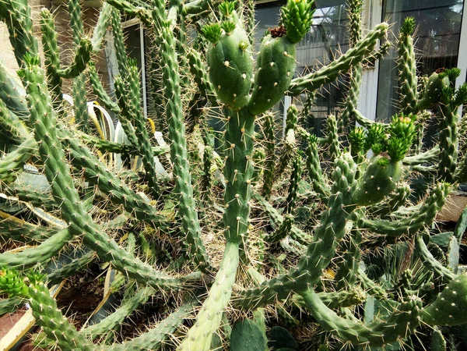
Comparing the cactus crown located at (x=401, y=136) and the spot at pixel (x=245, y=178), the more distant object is the spot at pixel (x=245, y=178).
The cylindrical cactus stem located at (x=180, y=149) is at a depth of 59 centimetres.
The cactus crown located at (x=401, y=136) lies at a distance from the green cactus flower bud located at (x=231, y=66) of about 15 centimetres.
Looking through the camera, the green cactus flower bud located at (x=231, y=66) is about 40 centimetres away.
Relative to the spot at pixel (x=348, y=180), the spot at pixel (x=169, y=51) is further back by 13 centimetres.
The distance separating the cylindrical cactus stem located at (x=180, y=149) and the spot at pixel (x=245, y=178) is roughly 14 centimetres.
